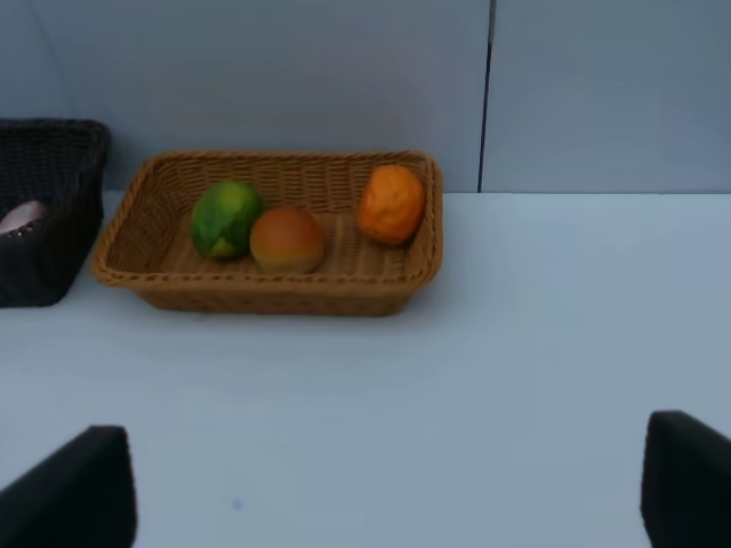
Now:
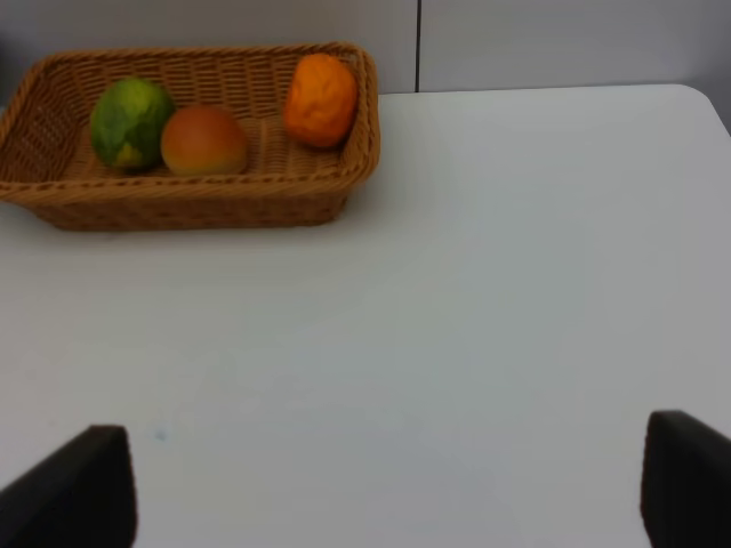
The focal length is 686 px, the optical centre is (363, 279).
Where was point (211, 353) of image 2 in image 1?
[283, 433]
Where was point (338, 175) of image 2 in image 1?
[404, 279]
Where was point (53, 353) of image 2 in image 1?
[147, 423]
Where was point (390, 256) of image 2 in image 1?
[447, 351]
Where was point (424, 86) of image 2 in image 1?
[487, 185]
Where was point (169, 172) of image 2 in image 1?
[255, 264]
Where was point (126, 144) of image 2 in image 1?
[220, 238]
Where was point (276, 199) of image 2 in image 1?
[348, 295]
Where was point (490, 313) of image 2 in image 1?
[538, 413]
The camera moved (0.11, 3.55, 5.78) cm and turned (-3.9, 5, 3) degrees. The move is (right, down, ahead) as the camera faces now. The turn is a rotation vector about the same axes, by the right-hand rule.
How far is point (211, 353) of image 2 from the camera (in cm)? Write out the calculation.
Same point in image 1: (283, 433)
Lens distortion: small
Corrected for the turn = (283, 433) rotated by (3.9, -5, -3) degrees = (230, 392)
Disparity in y = 392 − 353 = 39 px
Pixels from centre = 392 − 279 = 113 px
Depth = (focal length × move down − pixels from centre × move ahead) / disparity = (686 × 3.55 − 113 × 5.78) / 39 = (2435.3 − 653.14) / 39 = 1782.16 / 39 = 45.7 cm
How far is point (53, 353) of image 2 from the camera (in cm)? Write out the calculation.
Same point in image 1: (147, 423)
Lens distortion: small
Corrected for the turn = (147, 423) rotated by (3.9, -5, -3) degrees = (89, 391)
Disparity in y = 391 − 353 = 38 px
Pixels from centre = 391 − 279 = 112 px
Depth = (focal length × move down − pixels from centre × move ahead) / disparity = (686 × 3.55 − 112 × 5.78) / 38 = (2435.3 − 647.36) / 38 = 1787.94 / 38 = 47.1 cm
